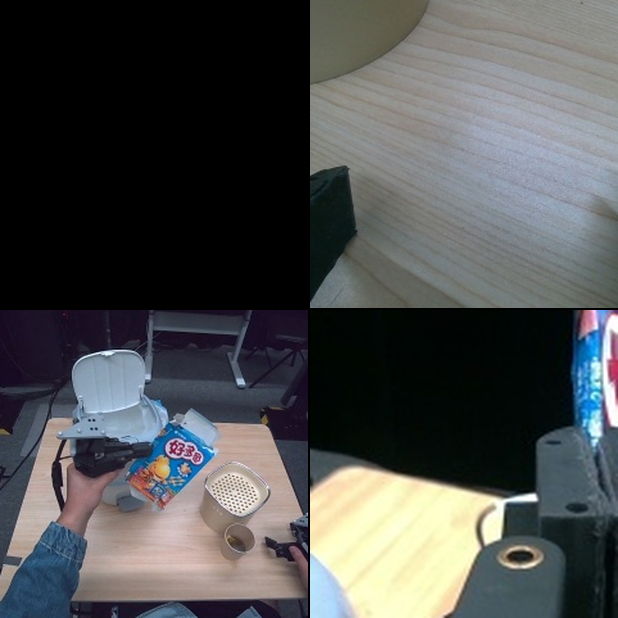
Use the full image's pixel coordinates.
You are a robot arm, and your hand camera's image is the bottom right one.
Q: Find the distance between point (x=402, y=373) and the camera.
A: Approximately 1.53 metres.
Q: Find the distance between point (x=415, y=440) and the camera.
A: Approximately 1.61 metres.
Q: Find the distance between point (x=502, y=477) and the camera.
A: Approximately 1.50 metres.
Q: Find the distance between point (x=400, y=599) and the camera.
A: Approximately 0.52 metres.
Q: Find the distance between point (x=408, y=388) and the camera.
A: Approximately 1.54 metres.
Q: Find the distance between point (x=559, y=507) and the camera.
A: Approximately 0.09 metres.
